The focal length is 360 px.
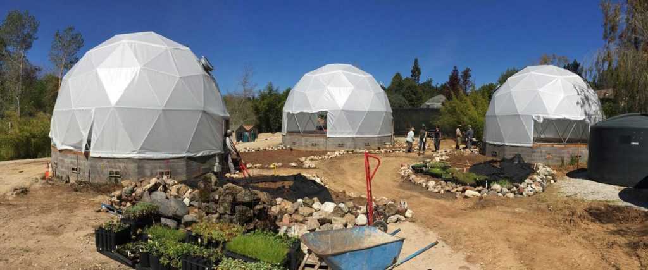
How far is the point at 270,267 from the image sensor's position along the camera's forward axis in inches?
191

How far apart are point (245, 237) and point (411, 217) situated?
185 inches

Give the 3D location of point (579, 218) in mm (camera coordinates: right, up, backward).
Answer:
(6397, -2093, -8984)

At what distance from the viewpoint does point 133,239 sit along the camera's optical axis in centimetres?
677

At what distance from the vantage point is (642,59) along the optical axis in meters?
15.0

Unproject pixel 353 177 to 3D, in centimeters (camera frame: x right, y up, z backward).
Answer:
(120, -175, -1462)

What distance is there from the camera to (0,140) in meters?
18.8

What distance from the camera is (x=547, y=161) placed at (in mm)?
17547

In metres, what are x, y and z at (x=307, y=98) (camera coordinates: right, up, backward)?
(-1.16, 2.49, -24.80)

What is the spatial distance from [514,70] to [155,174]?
51.6 meters

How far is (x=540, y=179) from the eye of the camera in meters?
13.0

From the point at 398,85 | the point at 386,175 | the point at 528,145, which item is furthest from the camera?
the point at 398,85

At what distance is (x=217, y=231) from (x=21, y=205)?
6.64 metres

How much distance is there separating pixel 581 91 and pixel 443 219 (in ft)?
48.3

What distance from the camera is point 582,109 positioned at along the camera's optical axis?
18.1 metres

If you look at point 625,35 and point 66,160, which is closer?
point 66,160

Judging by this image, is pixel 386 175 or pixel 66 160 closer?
pixel 66 160

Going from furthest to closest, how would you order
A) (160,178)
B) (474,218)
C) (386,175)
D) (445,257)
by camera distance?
1. (386,175)
2. (160,178)
3. (474,218)
4. (445,257)

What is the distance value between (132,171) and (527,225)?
11.5m

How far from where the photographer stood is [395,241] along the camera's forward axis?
4.99m

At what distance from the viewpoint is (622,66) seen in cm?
1552

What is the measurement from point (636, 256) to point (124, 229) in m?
9.23

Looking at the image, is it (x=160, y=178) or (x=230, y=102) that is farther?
(x=230, y=102)
